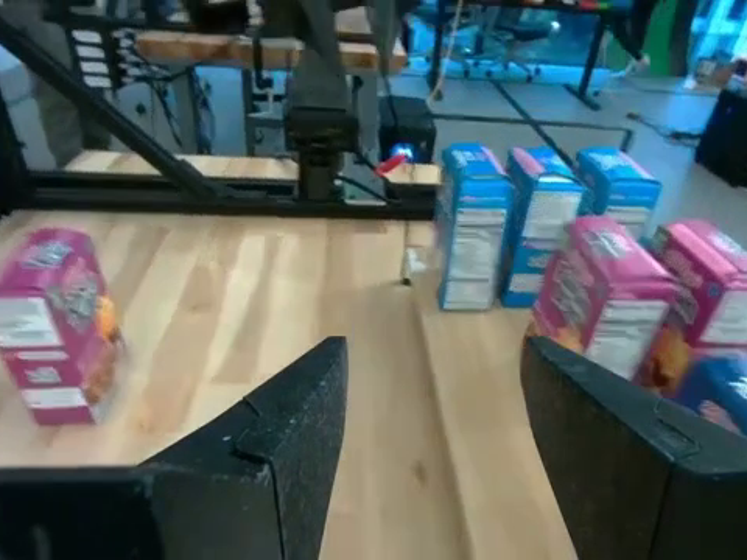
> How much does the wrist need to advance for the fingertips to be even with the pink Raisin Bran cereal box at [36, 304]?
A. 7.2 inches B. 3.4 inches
A
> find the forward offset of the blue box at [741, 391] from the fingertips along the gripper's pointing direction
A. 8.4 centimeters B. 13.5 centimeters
A
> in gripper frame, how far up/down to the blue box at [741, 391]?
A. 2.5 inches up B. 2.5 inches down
B
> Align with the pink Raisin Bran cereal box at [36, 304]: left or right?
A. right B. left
B
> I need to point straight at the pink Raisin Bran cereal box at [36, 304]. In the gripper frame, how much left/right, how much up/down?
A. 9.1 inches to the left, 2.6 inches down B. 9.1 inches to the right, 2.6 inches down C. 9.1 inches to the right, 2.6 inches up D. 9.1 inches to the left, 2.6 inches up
A
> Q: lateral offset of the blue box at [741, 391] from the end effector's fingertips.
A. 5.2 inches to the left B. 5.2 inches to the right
B
